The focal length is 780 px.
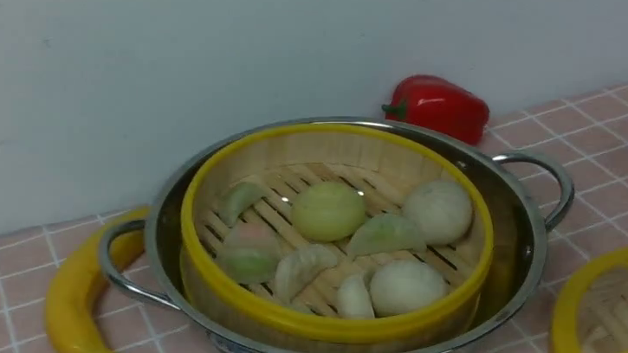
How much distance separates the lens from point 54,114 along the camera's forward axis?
0.604 meters

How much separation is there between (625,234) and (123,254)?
406 mm

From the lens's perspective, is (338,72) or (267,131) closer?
(267,131)

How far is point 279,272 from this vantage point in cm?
52.8

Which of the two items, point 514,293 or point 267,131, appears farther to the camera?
point 267,131

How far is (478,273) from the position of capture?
509 millimetres

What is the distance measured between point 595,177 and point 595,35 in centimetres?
16.8

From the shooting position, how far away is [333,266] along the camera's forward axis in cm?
55.0

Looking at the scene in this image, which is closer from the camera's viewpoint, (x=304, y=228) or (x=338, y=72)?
(x=304, y=228)

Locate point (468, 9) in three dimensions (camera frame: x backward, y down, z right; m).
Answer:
(-0.730, -0.149, 0.136)

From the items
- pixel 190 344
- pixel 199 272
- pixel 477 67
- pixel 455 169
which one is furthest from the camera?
pixel 477 67

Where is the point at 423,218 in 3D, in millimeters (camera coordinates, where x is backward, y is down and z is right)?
(-567, 30, 77)

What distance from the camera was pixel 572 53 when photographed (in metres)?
0.825

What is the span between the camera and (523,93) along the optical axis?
829 mm

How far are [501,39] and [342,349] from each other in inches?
16.15

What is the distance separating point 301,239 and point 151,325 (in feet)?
0.417

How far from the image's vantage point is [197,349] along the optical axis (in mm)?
541

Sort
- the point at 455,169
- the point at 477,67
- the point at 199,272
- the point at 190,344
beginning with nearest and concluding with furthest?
the point at 199,272 → the point at 190,344 → the point at 455,169 → the point at 477,67

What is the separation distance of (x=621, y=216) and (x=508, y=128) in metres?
0.154

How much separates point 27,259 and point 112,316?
104mm

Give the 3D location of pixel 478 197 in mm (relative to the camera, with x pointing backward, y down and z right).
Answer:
(-576, 16, 117)

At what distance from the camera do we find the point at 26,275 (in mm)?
599

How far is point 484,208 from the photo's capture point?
1.855 feet
